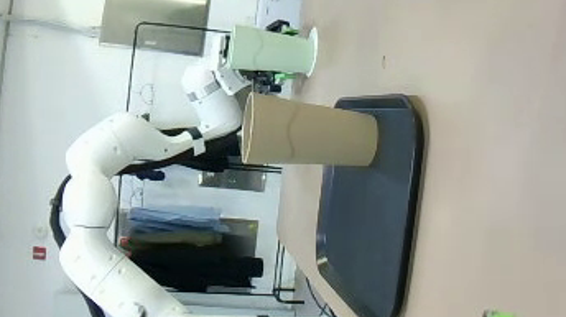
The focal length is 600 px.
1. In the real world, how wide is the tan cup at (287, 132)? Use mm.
around 68 millimeters
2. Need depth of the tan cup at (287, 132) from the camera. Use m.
around 0.689 meters
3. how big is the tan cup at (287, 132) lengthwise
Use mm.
around 163 millimeters
